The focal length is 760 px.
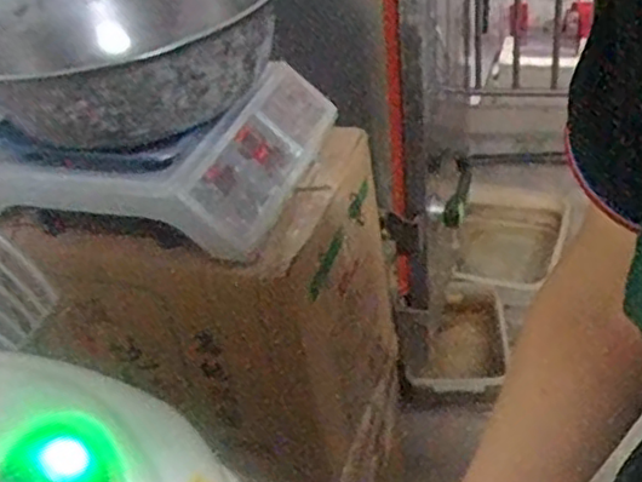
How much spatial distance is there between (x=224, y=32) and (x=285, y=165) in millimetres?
195

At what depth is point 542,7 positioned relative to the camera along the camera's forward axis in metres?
2.57

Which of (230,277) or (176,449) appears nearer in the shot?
(176,449)

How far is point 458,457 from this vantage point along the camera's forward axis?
134.3 cm

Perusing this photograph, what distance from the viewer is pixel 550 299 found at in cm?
43.3

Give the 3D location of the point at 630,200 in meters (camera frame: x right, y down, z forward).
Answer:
(0.144, -0.019, 0.352)

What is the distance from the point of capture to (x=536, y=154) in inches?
72.21

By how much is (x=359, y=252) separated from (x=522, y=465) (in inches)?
19.42

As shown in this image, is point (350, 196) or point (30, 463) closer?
point (30, 463)

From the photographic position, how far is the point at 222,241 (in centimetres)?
74.8

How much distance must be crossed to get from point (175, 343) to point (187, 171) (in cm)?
19.6

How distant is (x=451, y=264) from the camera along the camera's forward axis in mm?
1606

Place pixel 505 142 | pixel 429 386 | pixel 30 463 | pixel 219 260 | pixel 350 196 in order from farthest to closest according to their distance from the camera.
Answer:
pixel 505 142
pixel 429 386
pixel 350 196
pixel 219 260
pixel 30 463

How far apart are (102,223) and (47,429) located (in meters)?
0.32

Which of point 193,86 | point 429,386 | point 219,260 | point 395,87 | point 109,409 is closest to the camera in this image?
point 109,409

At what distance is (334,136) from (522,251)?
88.9 cm

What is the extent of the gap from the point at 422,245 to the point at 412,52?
334mm

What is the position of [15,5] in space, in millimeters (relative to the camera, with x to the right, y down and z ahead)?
(-284, -219, 706)

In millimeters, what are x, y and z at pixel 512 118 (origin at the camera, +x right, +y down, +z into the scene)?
(472, -302, 1860)

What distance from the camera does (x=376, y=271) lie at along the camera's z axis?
3.208 feet

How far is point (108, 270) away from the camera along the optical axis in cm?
77.1

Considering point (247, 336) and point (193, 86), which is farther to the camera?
point (247, 336)

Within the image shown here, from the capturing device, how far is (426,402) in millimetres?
1321
